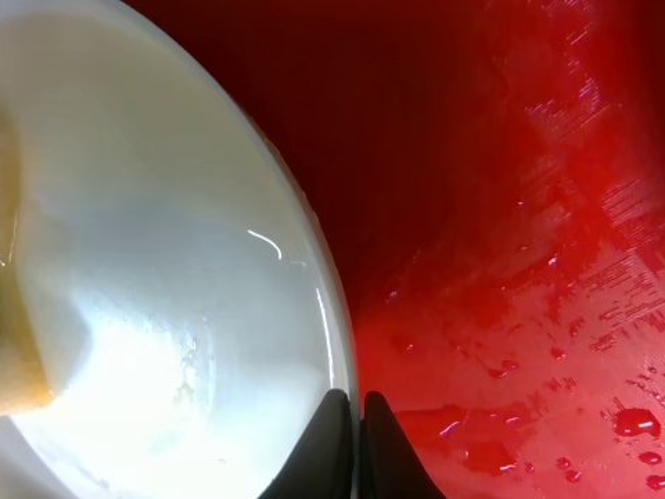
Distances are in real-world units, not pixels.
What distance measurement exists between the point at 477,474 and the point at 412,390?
29 mm

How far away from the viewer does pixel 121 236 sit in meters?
0.130

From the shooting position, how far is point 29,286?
150mm

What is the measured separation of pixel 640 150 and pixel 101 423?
16.9cm

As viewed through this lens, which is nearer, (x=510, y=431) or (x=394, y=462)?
(x=394, y=462)

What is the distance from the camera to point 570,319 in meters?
0.092

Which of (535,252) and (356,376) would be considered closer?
(535,252)

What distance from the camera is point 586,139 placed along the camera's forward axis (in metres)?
0.081

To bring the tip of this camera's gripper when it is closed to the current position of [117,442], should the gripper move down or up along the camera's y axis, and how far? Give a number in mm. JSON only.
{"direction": "down", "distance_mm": 29}

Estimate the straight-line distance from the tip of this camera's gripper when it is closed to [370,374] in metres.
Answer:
0.024

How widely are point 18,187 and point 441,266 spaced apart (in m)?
0.131

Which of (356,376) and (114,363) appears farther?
(114,363)

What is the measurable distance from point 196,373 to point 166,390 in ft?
0.045

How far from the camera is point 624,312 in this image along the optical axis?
8.8 centimetres

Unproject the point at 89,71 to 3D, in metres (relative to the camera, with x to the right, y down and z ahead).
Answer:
(-0.063, -0.046, 0.118)

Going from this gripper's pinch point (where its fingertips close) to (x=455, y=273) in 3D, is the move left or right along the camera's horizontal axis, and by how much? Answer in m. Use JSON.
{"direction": "right", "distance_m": 0.023}

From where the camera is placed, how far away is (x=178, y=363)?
0.437 ft

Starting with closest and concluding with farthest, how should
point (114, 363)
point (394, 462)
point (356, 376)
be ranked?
point (394, 462)
point (356, 376)
point (114, 363)

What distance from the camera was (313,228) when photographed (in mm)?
108

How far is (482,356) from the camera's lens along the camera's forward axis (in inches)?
4.07

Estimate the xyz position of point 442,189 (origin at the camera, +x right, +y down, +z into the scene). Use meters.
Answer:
(0.023, -0.013, 0.094)

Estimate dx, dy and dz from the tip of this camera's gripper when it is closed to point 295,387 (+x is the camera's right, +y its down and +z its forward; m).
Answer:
(-0.014, 0.002, 0.024)

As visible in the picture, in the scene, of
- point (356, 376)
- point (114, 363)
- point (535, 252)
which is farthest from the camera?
point (114, 363)

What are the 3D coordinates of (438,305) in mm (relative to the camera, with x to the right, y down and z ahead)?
(25, 13, 104)

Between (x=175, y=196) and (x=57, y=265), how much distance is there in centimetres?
5.4

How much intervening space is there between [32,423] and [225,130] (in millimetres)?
133

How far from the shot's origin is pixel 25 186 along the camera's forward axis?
0.464 ft
